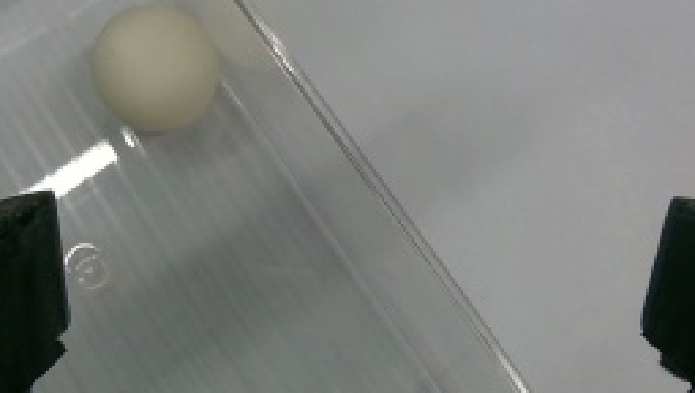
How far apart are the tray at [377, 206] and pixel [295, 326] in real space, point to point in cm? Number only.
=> 5.1
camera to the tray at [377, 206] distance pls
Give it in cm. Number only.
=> 21.3
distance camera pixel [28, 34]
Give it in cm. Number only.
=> 20.6
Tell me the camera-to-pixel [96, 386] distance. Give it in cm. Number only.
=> 19.1
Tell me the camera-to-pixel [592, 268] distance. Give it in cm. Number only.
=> 21.9
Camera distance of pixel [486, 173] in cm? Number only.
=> 22.0
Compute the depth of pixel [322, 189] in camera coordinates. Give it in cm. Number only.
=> 21.1
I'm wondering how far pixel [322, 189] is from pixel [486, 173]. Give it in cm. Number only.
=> 6.0
